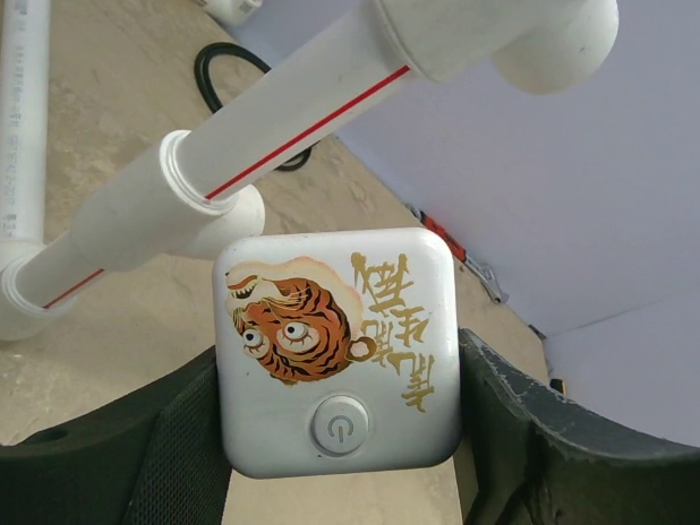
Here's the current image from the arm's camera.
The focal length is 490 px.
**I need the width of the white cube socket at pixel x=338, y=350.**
5.3 cm

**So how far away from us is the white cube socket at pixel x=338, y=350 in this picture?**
10.5 cm

